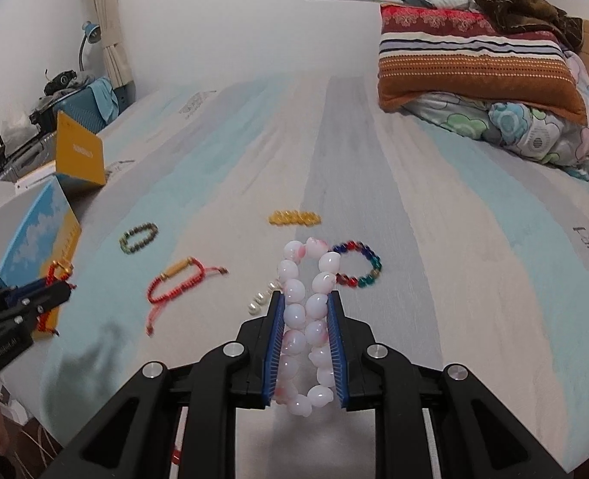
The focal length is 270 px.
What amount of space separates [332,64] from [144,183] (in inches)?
37.75

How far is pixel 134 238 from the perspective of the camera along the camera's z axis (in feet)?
1.117

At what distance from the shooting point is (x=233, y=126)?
0.688 meters

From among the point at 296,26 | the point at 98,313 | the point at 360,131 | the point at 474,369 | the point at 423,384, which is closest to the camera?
the point at 423,384

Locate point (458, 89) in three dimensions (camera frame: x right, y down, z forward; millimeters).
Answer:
(450, -416, 545)

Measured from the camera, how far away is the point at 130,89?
109.1 cm

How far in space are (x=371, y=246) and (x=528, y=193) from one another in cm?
39.4

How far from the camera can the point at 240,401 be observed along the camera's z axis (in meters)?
0.063

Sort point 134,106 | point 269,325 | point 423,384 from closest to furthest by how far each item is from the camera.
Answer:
1. point 423,384
2. point 269,325
3. point 134,106

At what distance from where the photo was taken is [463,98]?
1.841 feet

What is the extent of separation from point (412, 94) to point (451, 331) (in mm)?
717

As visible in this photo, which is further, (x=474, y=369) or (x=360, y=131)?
(x=360, y=131)

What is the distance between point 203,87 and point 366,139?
2.965 feet

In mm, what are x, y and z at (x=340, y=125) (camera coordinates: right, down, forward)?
(117, -298, 642)

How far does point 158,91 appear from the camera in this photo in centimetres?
107.6

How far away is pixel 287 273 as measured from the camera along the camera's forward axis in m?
0.132

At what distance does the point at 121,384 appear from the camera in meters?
0.189

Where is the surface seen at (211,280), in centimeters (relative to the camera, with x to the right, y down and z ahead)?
(-9.0, 4.4, 27.6)

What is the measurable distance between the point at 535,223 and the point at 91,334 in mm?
654

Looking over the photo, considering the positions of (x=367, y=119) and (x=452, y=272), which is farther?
(x=367, y=119)

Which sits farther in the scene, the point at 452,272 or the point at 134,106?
the point at 134,106

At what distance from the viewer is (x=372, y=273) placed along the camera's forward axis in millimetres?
268
